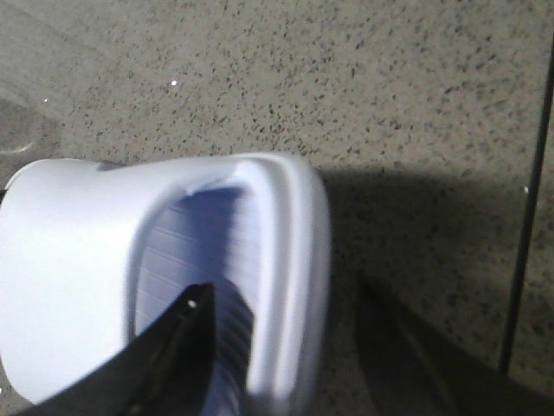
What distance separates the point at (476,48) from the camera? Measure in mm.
Roughly 165 millimeters from the viewpoint.
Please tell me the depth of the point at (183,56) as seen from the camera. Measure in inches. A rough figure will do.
11 inches.
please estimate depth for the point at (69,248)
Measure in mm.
148 millimeters from the camera.
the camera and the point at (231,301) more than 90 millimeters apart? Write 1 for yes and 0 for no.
1
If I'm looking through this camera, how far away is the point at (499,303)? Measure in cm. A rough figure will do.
Estimated at 14 centimeters.
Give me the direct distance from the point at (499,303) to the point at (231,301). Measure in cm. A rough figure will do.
Around 9 centimeters.
